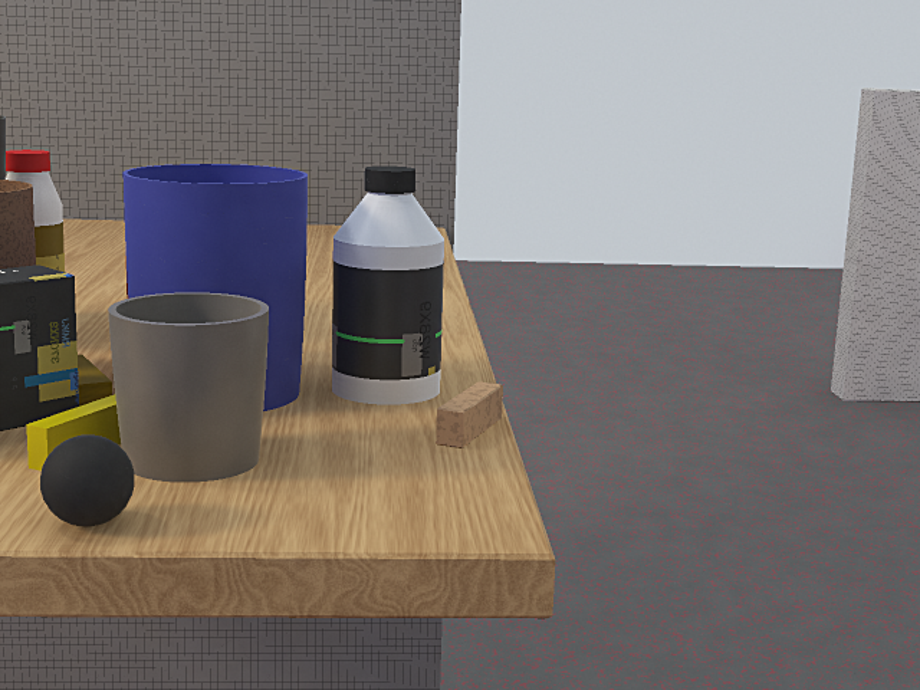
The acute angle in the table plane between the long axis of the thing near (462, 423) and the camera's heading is 21 degrees.
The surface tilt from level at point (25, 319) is 90 degrees.
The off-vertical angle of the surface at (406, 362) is 0 degrees.
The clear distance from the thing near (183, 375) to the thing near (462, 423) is 93 mm.
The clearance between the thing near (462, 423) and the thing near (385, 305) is 41 mm.
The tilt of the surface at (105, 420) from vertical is 0 degrees.
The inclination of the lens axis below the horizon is 14 degrees.
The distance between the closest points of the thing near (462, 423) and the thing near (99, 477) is 177 mm.
